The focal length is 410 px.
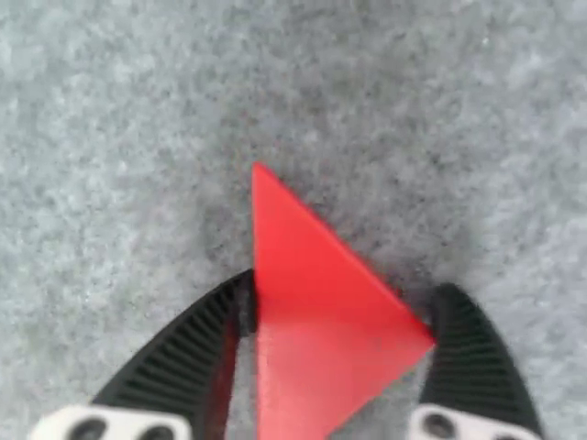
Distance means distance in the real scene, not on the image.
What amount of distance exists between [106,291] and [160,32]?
7.1 cm

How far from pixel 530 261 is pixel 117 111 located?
11.6 centimetres

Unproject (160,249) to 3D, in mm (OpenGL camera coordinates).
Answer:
(-39, -8, -114)

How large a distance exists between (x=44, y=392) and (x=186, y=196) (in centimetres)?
7.6

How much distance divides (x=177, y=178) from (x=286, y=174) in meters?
0.029

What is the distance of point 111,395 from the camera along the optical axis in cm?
7.9

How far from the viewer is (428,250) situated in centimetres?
11.2

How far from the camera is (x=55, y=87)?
0.344ft

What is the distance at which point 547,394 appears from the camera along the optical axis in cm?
12.2

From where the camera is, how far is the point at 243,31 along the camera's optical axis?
0.102 m

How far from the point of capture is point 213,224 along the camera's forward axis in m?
0.112

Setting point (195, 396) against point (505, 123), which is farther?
point (505, 123)

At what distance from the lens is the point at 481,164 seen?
107mm

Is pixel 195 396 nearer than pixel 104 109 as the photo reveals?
Yes

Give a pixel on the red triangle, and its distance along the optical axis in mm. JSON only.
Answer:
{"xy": [312, 321], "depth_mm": 111}

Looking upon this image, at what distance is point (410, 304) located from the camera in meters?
0.116

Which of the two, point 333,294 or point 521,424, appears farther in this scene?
point 333,294

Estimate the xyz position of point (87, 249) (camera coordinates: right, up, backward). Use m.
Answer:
(-0.059, -0.008, -0.114)
